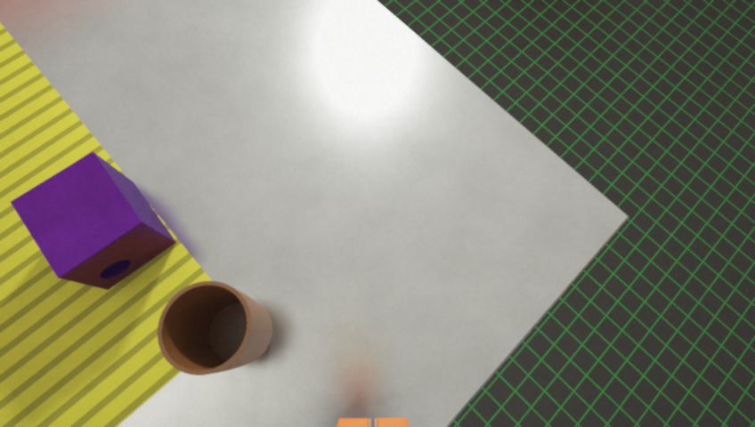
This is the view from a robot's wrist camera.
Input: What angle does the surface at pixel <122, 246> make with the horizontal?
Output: 90 deg
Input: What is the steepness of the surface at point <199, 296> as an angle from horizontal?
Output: 89 deg
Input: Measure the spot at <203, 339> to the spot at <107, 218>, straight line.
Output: 11 centimetres
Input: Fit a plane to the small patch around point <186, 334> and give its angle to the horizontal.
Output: 89 deg
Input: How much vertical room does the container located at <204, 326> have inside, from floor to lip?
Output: 8 centimetres
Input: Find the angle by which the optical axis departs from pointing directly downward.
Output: 18 deg
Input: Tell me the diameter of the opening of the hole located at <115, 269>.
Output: 2 centimetres
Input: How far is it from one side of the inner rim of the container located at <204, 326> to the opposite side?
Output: 5 centimetres
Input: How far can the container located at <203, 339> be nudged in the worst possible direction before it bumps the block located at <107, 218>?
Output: 6 centimetres
